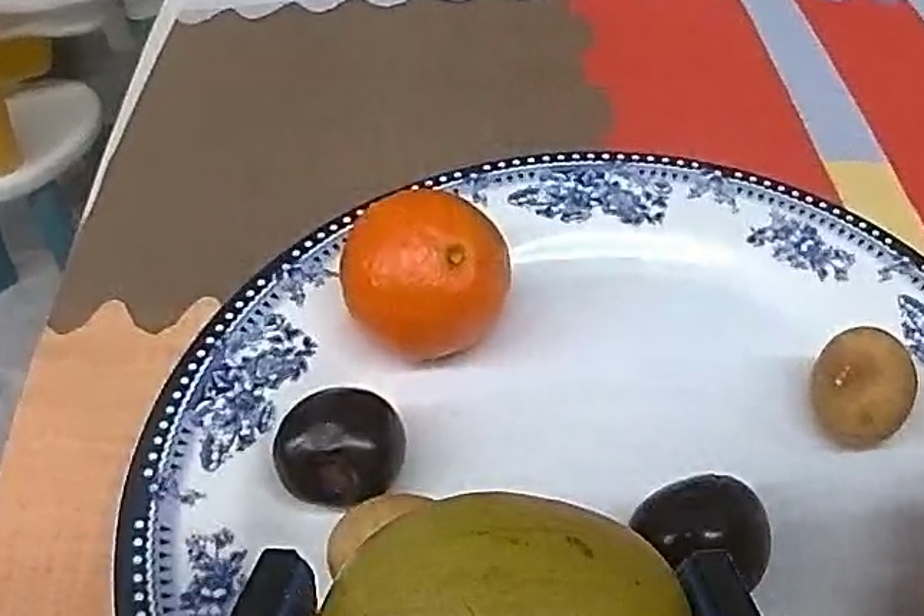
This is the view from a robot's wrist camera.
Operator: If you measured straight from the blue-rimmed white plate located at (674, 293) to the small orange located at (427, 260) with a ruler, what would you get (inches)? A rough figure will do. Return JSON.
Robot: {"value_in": 3}
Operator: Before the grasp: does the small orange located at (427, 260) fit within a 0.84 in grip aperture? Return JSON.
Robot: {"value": false}
